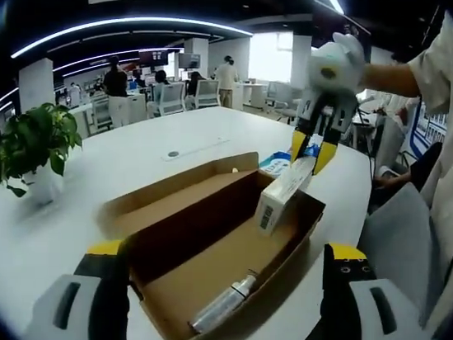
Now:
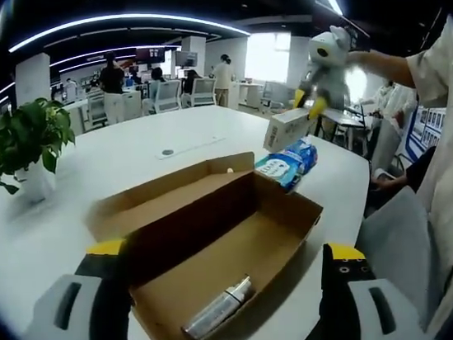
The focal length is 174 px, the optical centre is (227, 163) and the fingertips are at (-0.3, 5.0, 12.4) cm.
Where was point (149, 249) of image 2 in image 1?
[156, 247]
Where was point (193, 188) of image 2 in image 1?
[198, 188]
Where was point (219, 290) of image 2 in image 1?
[224, 285]
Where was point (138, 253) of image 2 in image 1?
[141, 253]
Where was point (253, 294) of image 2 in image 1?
[257, 288]
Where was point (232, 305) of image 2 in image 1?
[237, 300]
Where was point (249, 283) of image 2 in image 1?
[254, 279]
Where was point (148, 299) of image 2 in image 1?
[156, 295]
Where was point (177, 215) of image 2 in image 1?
[181, 215]
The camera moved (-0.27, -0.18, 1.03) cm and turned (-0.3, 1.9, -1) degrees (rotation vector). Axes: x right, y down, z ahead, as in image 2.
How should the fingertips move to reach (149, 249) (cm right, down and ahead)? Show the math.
In image 1: (156, 247)
Lens distortion: too large to triangulate
Depth by eye ≈ 20.9 cm
Right of the camera ≈ -11.1 cm
Down from the camera ≈ 12.3 cm
Offset = (right, down, depth) − fingertips = (-11.1, 12.3, 20.9) − (-0.3, 5.0, 12.4) = (-10.8, 7.3, 8.5) cm
Between the fingers? no
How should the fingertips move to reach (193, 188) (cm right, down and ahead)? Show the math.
In image 1: (198, 188)
Lens distortion: small
Corrected for the turn = (198, 188) rotated by (0.3, -1.9, 1) degrees = (192, 187)
Disparity in x = 192 − 193 = -1 px, too small to triangulate
Depth by eye ≈ 34.2 cm
Right of the camera = (x − centre x) × depth / focal length = (193 − 227) × 34.2 / 174 = -6.7 cm
Down from the camera = (y − centre y) × depth / focal length = (188 − 163) × 34.2 / 174 = 4.9 cm
Offset = (right, down, depth) − fingertips = (-6.7, 4.9, 34.2) − (-0.3, 5.0, 12.4) = (-6.4, -0.1, 21.8) cm
Between the fingers? no
